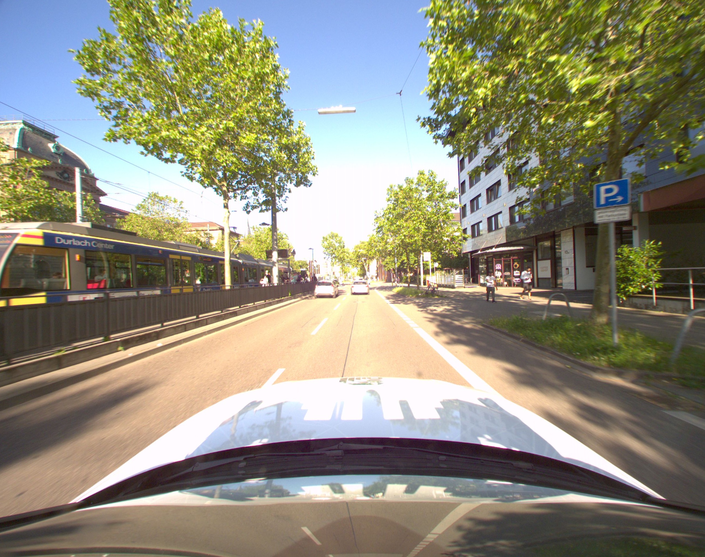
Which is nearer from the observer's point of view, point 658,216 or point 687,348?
point 687,348

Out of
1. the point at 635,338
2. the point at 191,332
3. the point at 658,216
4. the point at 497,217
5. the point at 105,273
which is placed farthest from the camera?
the point at 497,217

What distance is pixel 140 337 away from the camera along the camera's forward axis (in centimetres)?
575

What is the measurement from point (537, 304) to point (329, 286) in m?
13.4

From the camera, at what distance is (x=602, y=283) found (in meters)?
5.62

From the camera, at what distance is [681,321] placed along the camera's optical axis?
3947 mm

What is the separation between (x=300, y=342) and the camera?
6.51 meters

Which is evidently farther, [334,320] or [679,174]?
[334,320]

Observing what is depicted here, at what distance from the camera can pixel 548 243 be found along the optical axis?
21.9 metres

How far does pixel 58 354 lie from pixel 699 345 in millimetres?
10450

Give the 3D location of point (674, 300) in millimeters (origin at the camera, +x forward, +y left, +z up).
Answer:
(8419, -10135, -748)

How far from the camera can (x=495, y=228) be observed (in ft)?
87.5

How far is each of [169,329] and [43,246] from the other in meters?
4.68

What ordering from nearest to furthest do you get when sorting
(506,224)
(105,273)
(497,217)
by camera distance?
1. (105,273)
2. (506,224)
3. (497,217)

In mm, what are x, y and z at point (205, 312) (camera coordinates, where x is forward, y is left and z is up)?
(8479, 4888, -1124)

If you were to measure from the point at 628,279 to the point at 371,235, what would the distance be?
2106 cm

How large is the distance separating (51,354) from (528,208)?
37.6ft

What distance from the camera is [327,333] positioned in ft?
25.0

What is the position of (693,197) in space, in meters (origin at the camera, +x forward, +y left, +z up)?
(8.12, -10.34, 2.40)

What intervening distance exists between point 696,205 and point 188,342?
53.9ft

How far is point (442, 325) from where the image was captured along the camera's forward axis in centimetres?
840

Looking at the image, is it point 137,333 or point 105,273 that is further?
point 105,273

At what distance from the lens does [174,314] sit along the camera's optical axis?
278 inches
